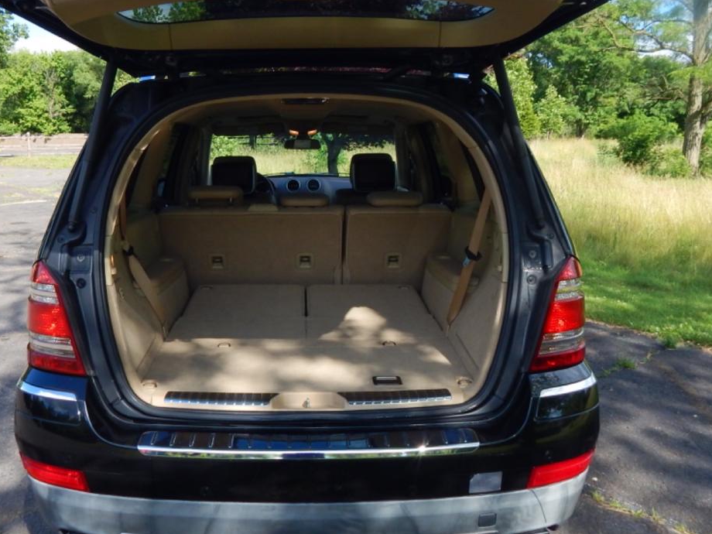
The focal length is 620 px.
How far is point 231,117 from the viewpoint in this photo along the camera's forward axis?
437cm

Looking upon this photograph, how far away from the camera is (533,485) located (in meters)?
2.14

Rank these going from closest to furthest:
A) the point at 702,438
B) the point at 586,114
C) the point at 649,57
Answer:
the point at 702,438 < the point at 649,57 < the point at 586,114

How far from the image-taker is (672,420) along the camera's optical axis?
388cm

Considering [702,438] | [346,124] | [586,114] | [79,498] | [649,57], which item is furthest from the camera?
[586,114]

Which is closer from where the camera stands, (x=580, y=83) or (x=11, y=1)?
(x=11, y=1)

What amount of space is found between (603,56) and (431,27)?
67.4 ft

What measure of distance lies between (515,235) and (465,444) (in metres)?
0.78

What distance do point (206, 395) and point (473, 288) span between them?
5.14ft

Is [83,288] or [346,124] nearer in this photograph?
[83,288]

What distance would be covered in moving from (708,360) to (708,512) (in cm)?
224

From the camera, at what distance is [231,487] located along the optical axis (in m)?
1.95

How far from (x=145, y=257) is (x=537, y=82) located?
39.8 metres

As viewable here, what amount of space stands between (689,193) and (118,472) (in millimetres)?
10238

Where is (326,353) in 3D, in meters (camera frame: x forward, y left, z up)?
(3.17, 0.16, -0.43)

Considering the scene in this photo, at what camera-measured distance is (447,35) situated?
2539 mm

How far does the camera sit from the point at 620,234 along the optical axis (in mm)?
8569

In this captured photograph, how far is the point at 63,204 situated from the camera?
2.24m

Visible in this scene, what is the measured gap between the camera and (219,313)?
3833 millimetres

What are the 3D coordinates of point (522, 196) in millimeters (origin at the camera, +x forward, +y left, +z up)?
(2376, -625, 272)

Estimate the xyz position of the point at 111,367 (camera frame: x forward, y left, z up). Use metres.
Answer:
(2.13, 0.86, -0.35)

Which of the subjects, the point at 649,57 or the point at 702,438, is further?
the point at 649,57

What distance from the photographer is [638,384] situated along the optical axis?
173 inches
